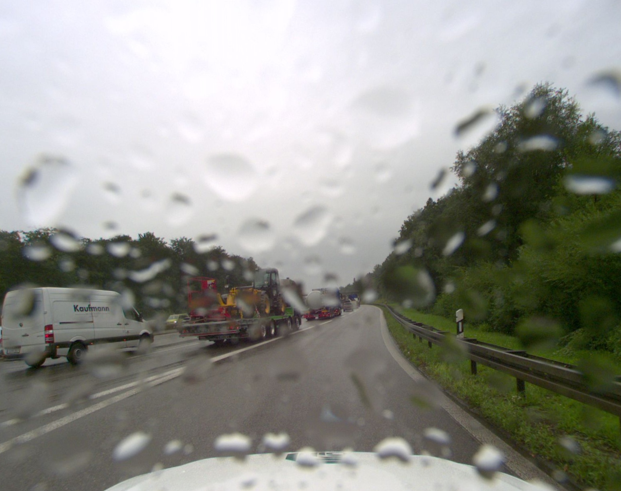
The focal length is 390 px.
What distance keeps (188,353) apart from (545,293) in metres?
13.1

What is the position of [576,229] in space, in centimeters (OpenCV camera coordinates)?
(846, -46, 1255)

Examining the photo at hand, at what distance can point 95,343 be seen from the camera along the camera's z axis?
13729 millimetres

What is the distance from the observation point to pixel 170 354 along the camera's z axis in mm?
13029

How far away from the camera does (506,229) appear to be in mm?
32357

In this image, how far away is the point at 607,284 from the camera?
1030 cm

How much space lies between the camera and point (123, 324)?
15350mm

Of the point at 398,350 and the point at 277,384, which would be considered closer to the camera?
the point at 277,384

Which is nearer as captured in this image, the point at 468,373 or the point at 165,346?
the point at 468,373

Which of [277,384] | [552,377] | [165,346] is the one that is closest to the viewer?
[552,377]

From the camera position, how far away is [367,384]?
22.8 feet

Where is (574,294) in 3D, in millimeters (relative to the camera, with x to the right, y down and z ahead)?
(8396, 1551, 12233)

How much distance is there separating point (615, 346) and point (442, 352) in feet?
12.5

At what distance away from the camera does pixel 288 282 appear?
23.5m

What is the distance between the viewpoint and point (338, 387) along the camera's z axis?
6.77m

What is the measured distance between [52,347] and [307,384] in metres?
9.55

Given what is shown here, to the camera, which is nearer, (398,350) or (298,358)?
(298,358)

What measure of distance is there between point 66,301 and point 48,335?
4.38 feet

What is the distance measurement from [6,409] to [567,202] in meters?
23.7

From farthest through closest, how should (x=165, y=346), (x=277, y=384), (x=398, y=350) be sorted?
(x=165, y=346) → (x=398, y=350) → (x=277, y=384)

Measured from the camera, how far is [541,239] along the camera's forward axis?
14317 millimetres

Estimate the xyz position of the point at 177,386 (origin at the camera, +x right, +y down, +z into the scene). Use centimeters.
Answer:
(-248, 260, 698)

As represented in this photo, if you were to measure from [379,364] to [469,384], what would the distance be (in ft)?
12.3
